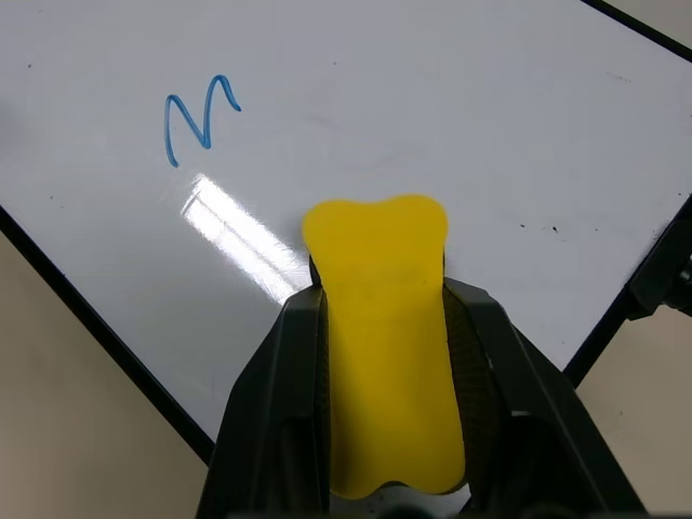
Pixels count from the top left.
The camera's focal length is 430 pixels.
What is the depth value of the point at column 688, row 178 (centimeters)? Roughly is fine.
12 cm
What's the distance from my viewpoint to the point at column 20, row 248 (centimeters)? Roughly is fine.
12 cm
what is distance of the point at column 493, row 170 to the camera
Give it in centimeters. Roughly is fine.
13 cm
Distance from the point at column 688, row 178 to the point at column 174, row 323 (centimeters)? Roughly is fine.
15 cm
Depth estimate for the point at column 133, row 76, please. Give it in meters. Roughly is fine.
0.14 m
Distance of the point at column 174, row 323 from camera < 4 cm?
no
